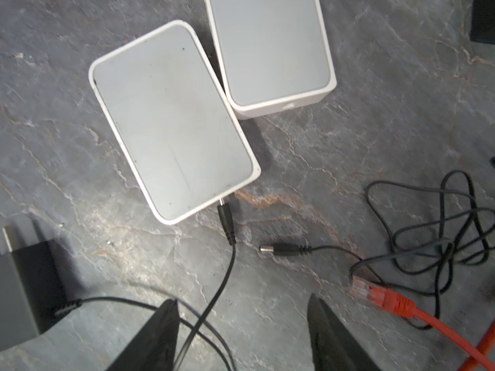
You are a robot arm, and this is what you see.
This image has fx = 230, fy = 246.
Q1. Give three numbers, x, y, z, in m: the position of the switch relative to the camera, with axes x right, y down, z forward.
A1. -0.043, -0.031, 0.142

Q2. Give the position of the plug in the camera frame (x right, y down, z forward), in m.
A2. -0.011, 0.027, 0.161

